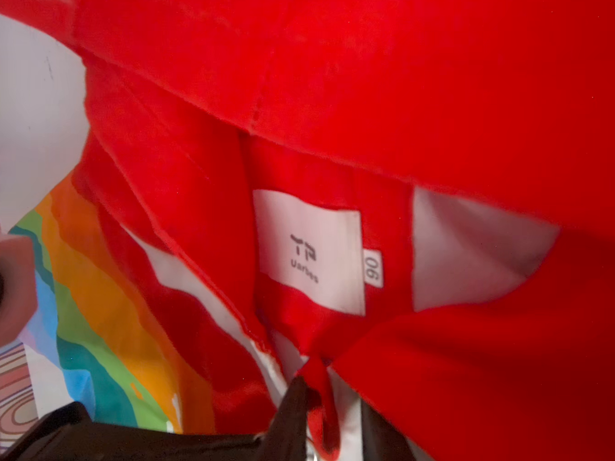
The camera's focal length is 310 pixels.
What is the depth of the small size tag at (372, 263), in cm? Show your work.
True size ≈ 1.0 cm
Edge pixels: (372, 249), (373, 285)
Size in the image = √((373 - 372)² + (285 - 249)²) = 36 px
Depth = focal length · true size / size in the image = 310 · 1.0 / 36 = 8.6 cm
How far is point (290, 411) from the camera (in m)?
0.08
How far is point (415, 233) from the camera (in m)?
0.08
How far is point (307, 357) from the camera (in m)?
0.11
